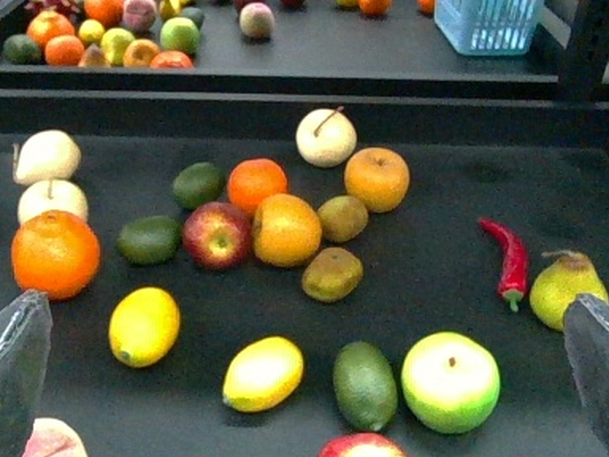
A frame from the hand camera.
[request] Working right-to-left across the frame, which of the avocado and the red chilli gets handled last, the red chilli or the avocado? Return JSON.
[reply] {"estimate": "the avocado"}
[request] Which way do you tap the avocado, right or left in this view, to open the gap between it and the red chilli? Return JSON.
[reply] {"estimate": "left"}
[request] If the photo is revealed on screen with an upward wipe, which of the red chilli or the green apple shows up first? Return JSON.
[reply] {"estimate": "the green apple"}
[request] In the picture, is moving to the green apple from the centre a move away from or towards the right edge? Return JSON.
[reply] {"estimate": "towards"}
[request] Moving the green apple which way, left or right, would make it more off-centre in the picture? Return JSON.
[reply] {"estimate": "right"}
